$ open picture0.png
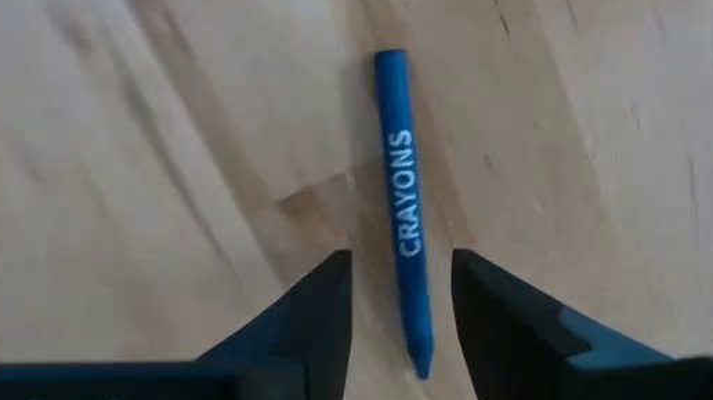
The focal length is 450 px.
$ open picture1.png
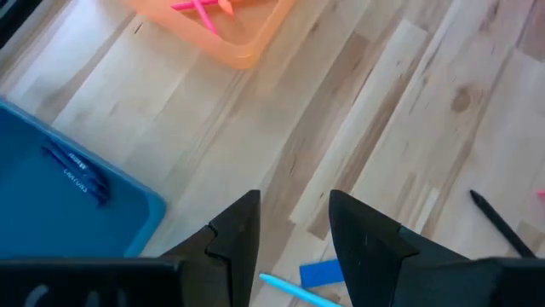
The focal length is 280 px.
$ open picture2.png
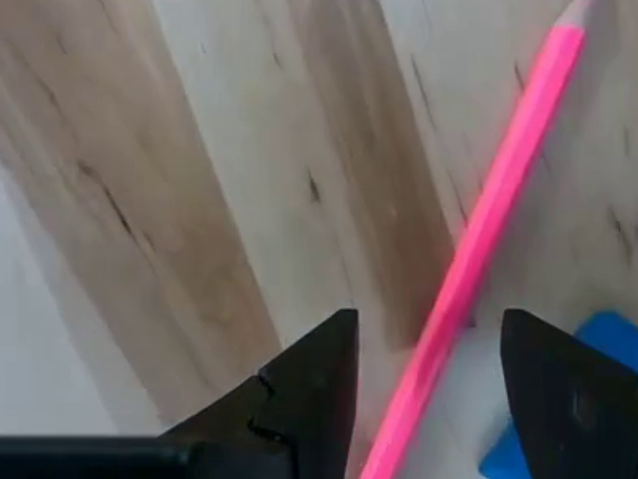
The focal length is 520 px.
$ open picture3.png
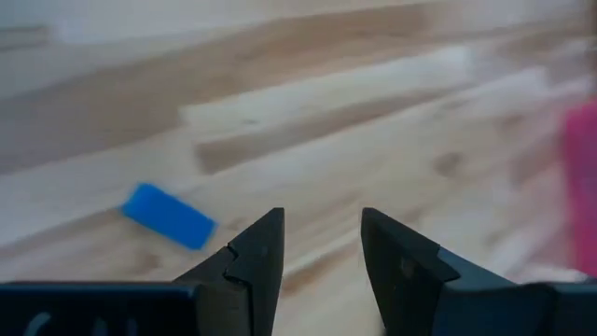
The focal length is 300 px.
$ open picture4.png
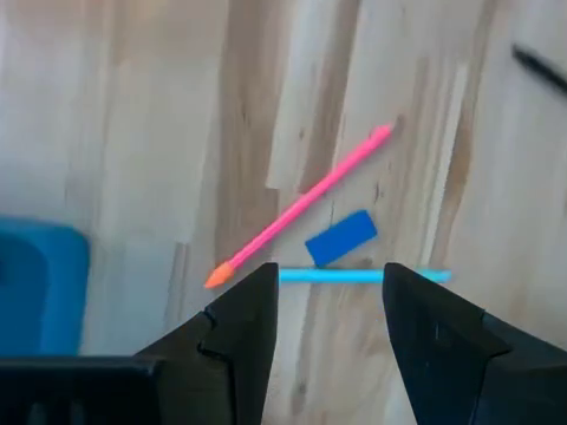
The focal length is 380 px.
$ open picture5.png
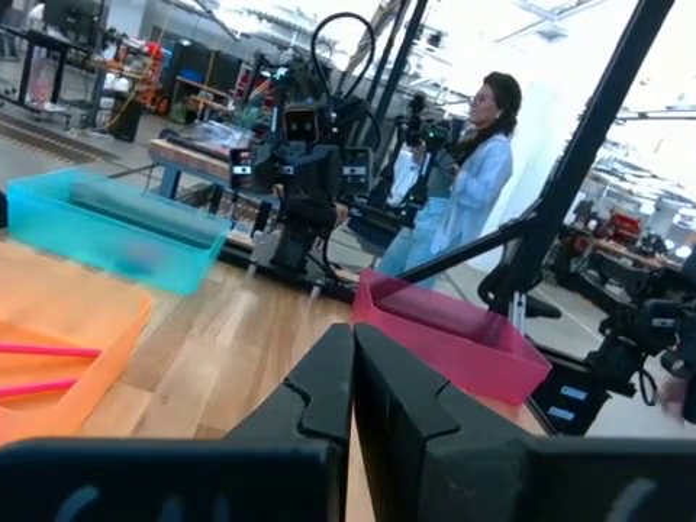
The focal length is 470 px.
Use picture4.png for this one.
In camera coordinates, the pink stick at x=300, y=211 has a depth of 277 mm.
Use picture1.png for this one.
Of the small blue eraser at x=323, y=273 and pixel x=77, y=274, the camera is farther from the small blue eraser at x=323, y=273.
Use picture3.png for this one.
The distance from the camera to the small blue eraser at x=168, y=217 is 182 mm.
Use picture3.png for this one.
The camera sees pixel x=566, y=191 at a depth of 417 mm.
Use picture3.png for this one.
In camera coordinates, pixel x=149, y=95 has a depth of 178 mm.
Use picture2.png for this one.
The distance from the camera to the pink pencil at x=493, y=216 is 109 mm.
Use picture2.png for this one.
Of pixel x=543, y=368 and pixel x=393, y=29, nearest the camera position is pixel x=543, y=368.
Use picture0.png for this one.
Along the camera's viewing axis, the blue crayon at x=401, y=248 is 114 mm out.
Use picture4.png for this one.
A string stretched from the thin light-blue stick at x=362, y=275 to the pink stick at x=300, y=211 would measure 66 mm.
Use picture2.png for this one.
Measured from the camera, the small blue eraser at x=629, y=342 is 108 mm away.
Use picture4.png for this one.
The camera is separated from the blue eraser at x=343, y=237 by 279 mm.
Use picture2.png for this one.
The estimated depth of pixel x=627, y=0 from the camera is 101 mm.
